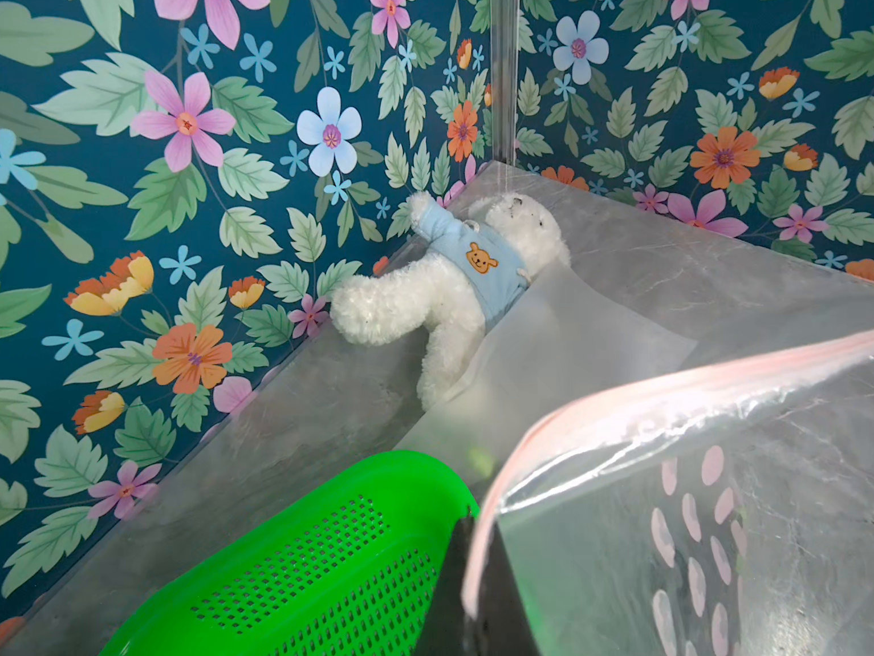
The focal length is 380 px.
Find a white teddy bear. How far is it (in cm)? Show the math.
Pixel: (453, 292)
Edges: (384, 343), (523, 194)
Size in the image = √((523 − 384)² + (343 − 194)²) = 204 px
Physical size ≈ 23.0 cm
Distance from the camera = focal length × physical size / size in the image = 380 × 23.0 / 204 = 42.8 cm
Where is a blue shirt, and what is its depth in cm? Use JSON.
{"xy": [480, 252], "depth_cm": 44.5}
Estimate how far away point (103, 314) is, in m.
0.326
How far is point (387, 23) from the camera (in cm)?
45.0
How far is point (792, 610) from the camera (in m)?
0.310
